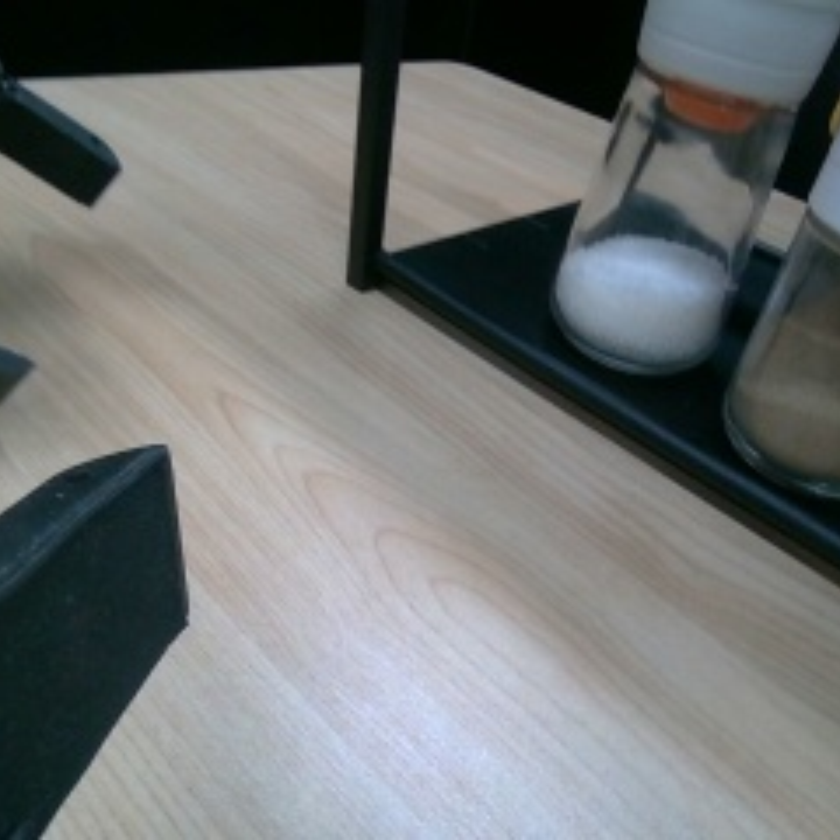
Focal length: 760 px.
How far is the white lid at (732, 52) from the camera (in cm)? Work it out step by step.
Actual size ≈ 5.3 cm
Opposite edges: (638, 52), (827, 52)
Size in the image = 827 - 638 = 189 px
Distance from the camera = focal length * actual size / size in the image = 760 * 5.3 / 189 = 21.3 cm
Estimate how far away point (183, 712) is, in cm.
15.8
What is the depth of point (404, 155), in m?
0.461
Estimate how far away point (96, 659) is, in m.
0.073
